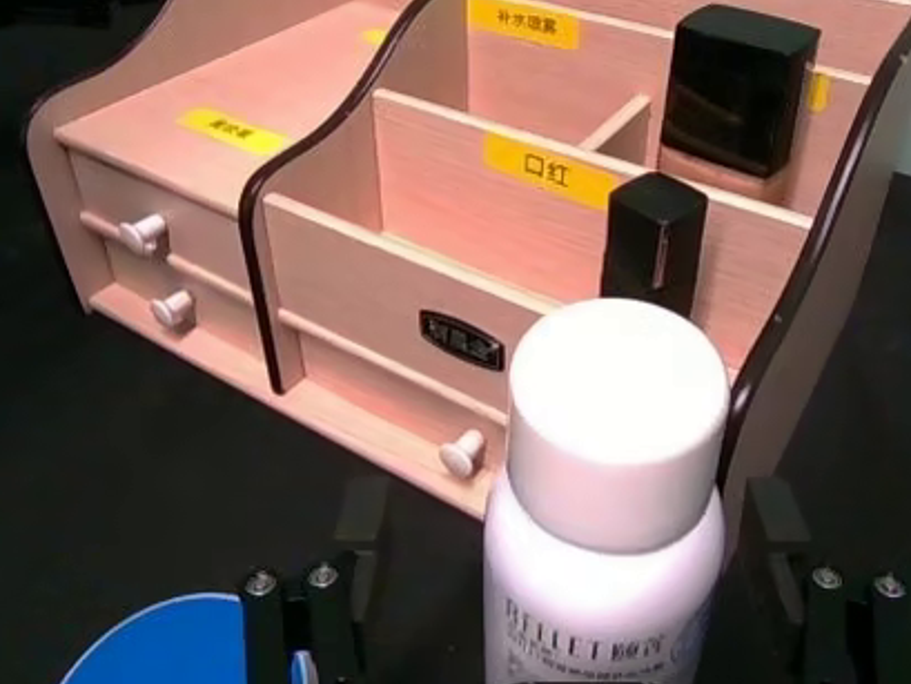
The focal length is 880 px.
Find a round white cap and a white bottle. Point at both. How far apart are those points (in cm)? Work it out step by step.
Round white cap: at (618, 382), depth ≈ 13.7 cm
White bottle: at (604, 529), depth ≈ 13.5 cm
Difference across the image ≈ 2.3 cm
Depth difference = 13.7 − 13.5 = 0.2 cm
Straight-line distance = √(difference across the image² + depth difference²) = √(2.3² + 0.2²) = 2.3 cm
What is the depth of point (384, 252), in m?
0.26
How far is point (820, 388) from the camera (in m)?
0.34
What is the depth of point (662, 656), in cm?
14.8
